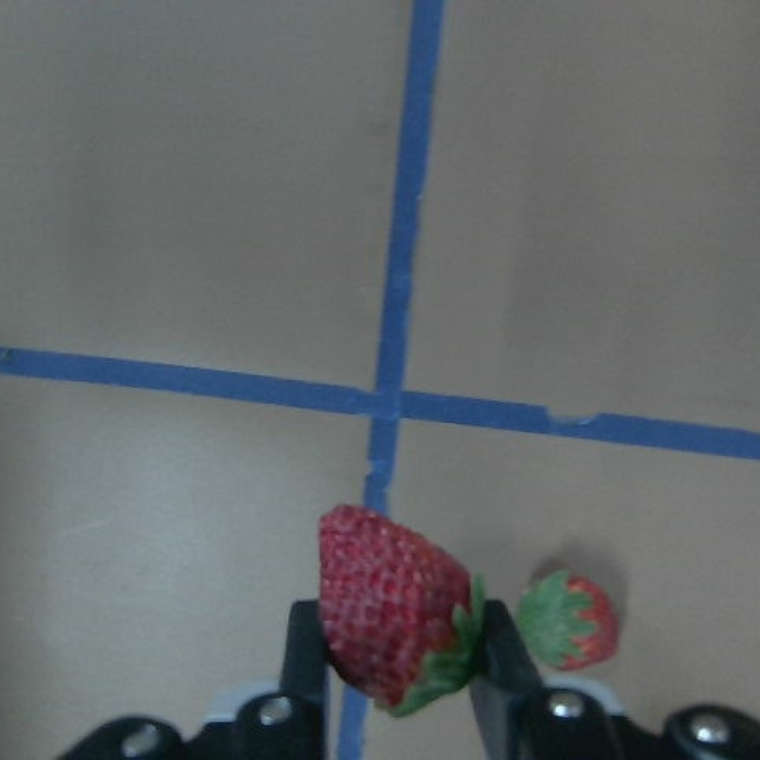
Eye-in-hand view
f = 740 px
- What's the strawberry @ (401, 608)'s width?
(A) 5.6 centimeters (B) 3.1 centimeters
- B
